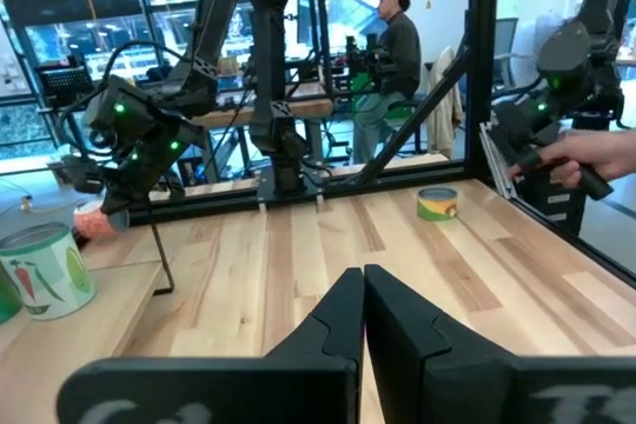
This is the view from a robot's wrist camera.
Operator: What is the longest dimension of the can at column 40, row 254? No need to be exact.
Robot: 0.09 m.
